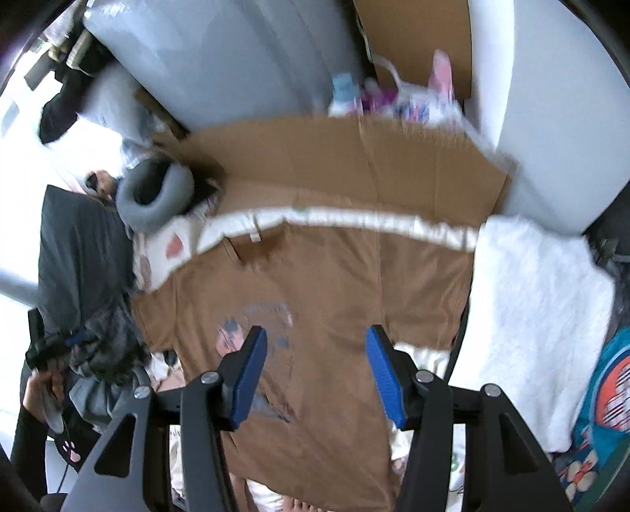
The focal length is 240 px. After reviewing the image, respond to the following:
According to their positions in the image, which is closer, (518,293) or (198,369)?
(518,293)

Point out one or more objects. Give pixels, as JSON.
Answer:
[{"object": "fluffy white blanket", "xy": [539, 315]}]

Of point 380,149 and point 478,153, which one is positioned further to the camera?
point 380,149

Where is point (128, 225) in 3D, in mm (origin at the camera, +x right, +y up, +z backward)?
(-605, 132, -600)

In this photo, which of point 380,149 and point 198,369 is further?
point 198,369

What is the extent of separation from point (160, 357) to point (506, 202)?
91.3 centimetres

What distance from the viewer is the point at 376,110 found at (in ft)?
1.035

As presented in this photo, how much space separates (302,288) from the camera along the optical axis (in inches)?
18.63

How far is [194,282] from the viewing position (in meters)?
0.619

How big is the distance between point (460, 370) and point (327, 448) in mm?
279

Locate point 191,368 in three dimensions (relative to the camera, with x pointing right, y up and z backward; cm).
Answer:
(-32.8, -27.0, -53.5)

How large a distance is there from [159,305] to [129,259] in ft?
0.853

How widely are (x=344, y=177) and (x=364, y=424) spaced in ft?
1.498

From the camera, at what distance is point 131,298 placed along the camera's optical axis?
67.2 centimetres

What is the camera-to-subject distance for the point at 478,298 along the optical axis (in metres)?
0.272

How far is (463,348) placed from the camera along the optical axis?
269mm

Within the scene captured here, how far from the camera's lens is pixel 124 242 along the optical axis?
679 mm

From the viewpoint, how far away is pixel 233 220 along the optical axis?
2.037ft
